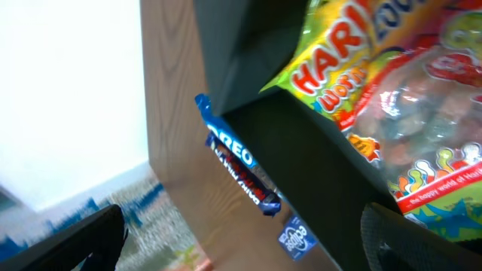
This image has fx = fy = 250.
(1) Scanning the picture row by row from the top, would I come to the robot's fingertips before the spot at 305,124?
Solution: no
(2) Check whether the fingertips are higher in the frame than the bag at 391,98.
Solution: no
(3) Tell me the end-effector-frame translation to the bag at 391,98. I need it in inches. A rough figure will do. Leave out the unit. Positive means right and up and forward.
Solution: (3, 1, 3)
